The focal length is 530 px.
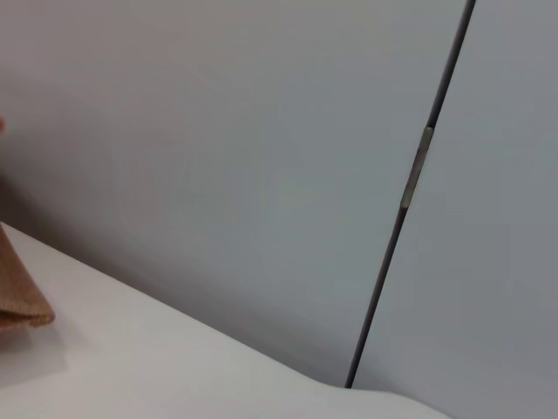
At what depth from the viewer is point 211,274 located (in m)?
0.370

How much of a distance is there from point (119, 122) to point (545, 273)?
0.922 ft

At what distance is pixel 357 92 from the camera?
0.277 metres

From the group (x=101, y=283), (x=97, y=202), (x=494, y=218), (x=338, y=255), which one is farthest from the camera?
(x=97, y=202)

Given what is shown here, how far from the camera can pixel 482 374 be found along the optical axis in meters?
0.298

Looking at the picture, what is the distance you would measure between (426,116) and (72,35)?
24.8 centimetres

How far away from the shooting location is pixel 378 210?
0.962ft

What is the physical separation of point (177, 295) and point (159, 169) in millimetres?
96

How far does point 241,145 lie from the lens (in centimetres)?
32.3

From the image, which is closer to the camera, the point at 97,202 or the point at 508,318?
the point at 508,318

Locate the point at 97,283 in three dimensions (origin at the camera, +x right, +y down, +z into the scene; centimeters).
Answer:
(-12.6, 4.9, 35.8)

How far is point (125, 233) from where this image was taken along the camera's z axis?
40.0 cm

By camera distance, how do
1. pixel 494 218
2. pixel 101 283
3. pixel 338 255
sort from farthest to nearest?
pixel 101 283 > pixel 338 255 > pixel 494 218

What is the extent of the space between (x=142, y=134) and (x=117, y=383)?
0.541ft

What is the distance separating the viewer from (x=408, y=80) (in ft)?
0.861

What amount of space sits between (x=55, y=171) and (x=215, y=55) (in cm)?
18.6

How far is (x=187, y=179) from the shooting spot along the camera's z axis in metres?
0.354

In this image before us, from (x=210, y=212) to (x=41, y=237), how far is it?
0.612 ft

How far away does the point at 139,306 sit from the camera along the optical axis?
1.127 ft

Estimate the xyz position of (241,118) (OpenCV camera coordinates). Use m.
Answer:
(-0.026, -0.056, 0.317)

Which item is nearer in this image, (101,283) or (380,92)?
(380,92)

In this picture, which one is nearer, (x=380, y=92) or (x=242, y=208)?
(x=380, y=92)

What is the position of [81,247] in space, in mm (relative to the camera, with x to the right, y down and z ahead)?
(-165, 30, 430)
